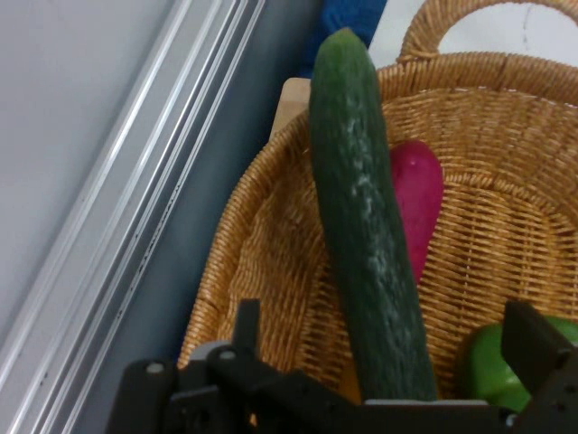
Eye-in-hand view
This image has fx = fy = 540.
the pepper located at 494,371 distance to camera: 24 cm.
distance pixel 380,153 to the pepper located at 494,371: 11 cm.
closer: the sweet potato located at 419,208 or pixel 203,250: The sweet potato located at 419,208.
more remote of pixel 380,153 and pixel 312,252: Pixel 312,252.
